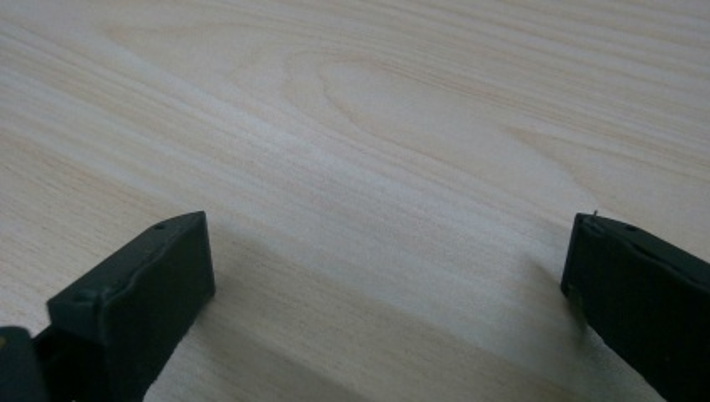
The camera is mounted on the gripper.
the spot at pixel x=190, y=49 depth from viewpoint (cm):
14
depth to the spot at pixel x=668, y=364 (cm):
6
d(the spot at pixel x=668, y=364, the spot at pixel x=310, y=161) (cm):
10
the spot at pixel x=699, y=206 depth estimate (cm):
11
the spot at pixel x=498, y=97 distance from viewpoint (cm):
13
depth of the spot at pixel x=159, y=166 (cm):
12
